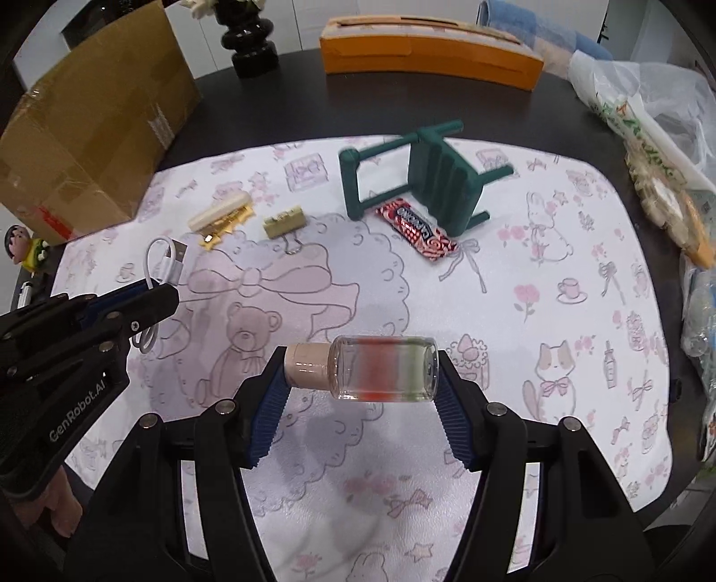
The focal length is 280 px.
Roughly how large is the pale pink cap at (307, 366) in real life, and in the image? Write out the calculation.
Actual size ≈ 1.8 cm
Edges: (307, 342), (307, 388)
Size in pixels = 388 − 342 = 46 px
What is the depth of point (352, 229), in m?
0.21
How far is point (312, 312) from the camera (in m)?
0.18
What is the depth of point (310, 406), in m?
0.16
